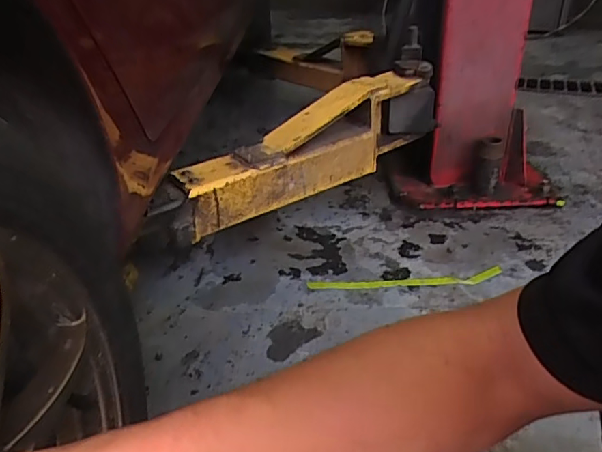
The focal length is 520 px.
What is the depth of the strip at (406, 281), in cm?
103.0
